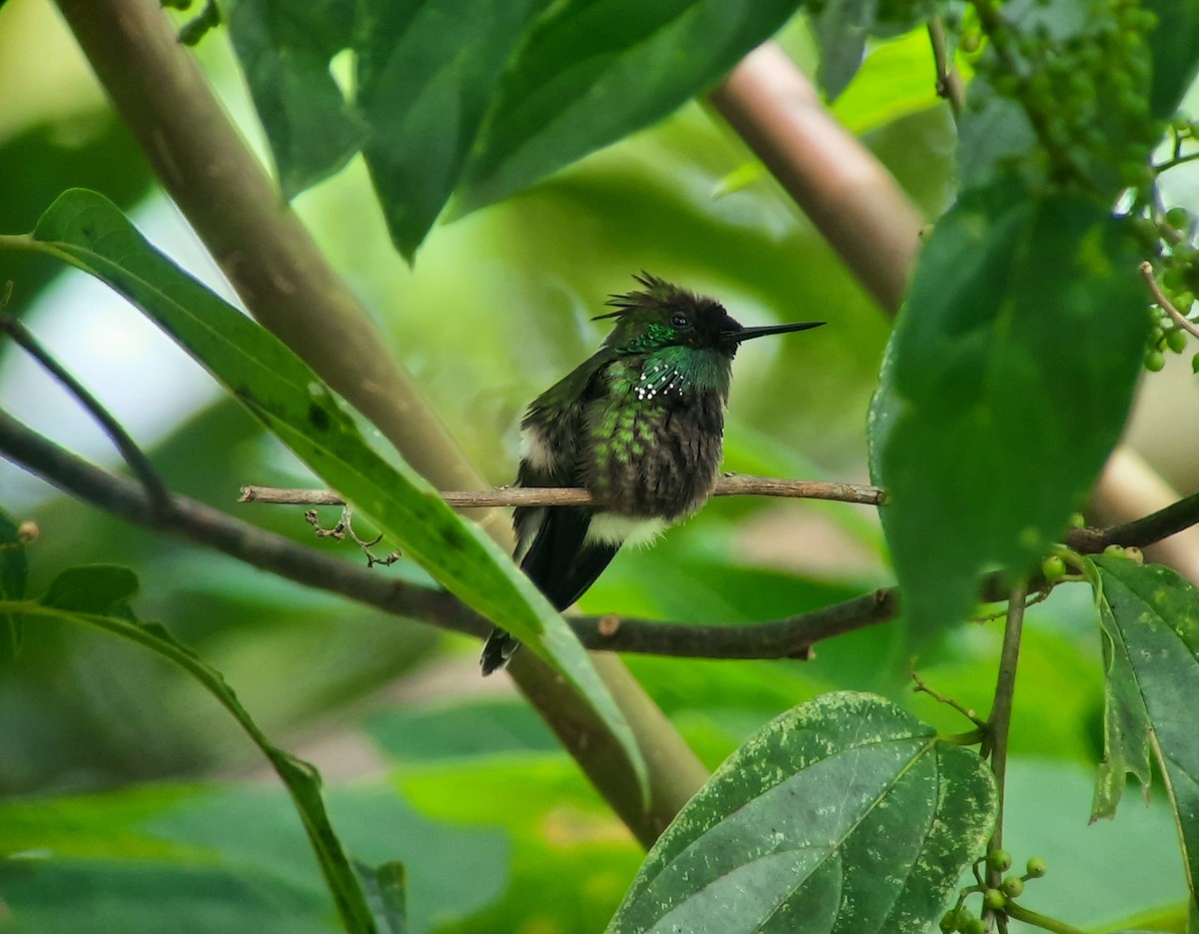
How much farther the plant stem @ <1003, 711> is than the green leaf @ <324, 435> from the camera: 5 cm.
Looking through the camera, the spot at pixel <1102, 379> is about 23 cm away.
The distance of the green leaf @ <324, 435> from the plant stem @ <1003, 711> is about 12 cm.
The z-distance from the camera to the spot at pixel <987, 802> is 31 cm.
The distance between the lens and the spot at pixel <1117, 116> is 25 cm.
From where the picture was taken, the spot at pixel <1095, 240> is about 24 cm away.
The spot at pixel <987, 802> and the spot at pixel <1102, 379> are 10 cm apart.
